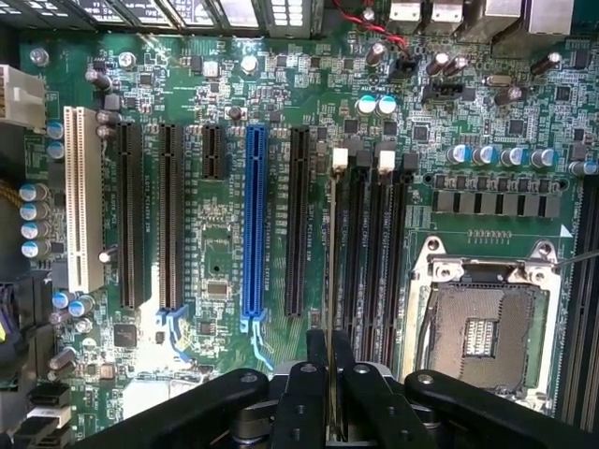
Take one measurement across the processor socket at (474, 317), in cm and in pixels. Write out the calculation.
Actual size: about 7.8 cm
Opposite edges: (406, 311), (555, 326)
Apparent size = sqrt((555 - 406)^2 + (326 - 311)^2) = 150 px
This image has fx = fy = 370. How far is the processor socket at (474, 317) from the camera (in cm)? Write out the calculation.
Distance = focal length * actual size / apparent size = 370 * 7.8 / 150 = 19.2 cm
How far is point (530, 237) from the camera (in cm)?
18.2
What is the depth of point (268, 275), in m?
0.186
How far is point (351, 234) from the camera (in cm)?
18.1
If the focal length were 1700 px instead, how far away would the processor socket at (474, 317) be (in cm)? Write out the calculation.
Distance = focal length * actual size / apparent size = 1700 * 7.8 / 150 = 88.4 cm
